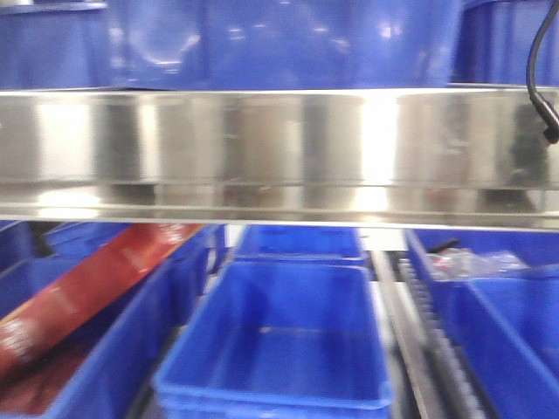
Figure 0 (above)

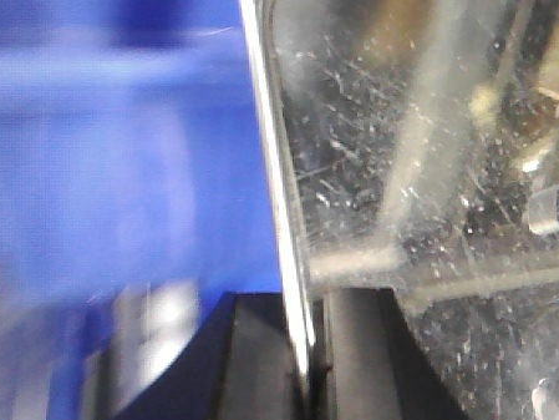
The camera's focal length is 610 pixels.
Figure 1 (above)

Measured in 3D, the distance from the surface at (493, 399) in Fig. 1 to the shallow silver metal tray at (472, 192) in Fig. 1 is 5.8 centimetres.
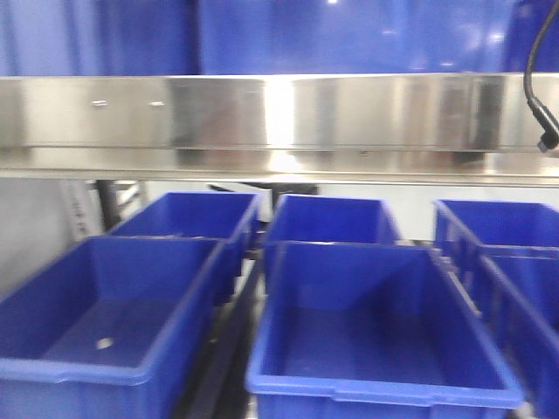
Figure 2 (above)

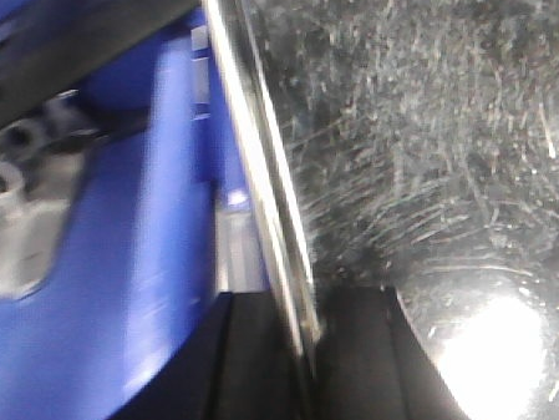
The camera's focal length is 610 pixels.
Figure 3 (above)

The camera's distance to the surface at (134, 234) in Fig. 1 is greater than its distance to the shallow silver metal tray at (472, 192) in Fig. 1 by 15.7 centimetres.
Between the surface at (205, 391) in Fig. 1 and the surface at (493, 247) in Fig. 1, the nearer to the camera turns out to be the surface at (205, 391) in Fig. 1.
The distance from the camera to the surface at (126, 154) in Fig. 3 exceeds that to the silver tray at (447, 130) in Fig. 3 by 38.8 centimetres.
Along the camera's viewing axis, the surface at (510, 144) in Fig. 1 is 19.3 centimetres out.
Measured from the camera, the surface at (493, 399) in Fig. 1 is 16.6 centimetres away.
